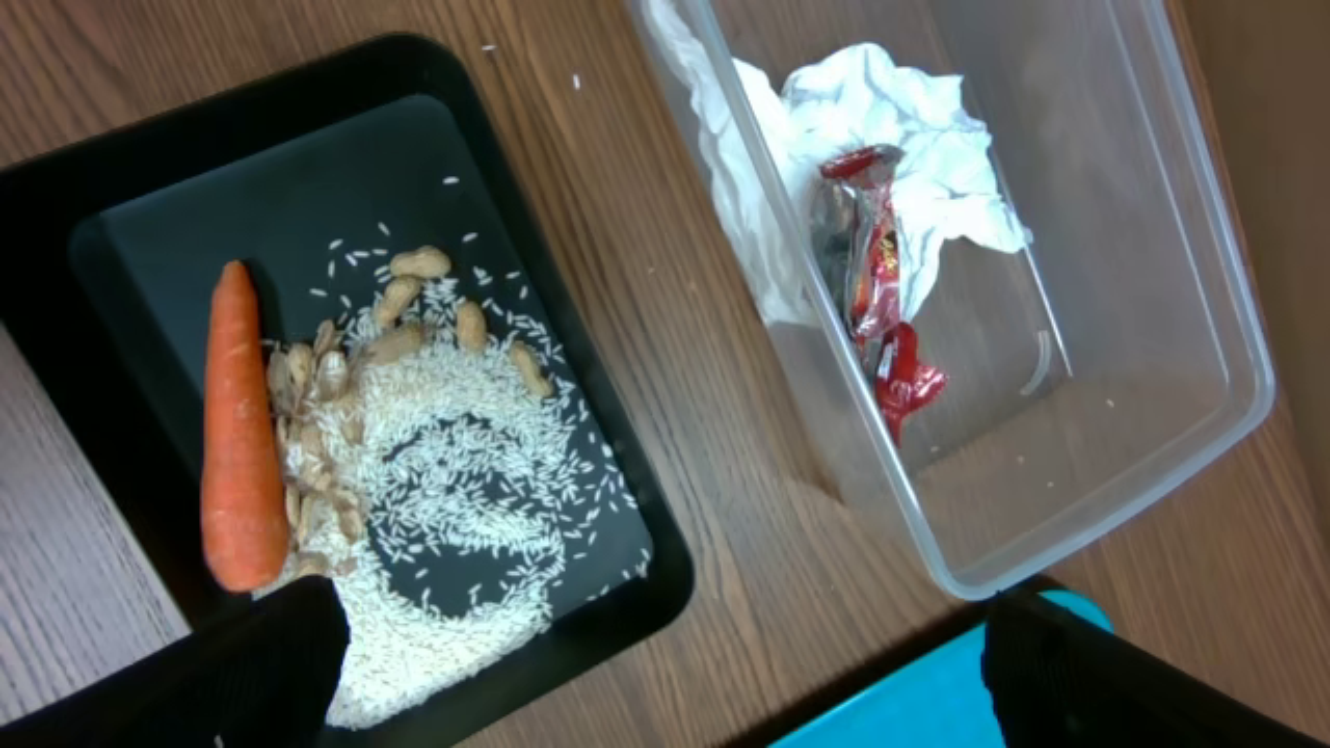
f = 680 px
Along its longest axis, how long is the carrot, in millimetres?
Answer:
Around 132 mm
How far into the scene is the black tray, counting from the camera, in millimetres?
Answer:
Around 275 mm
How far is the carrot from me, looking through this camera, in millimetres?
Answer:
Around 268 mm
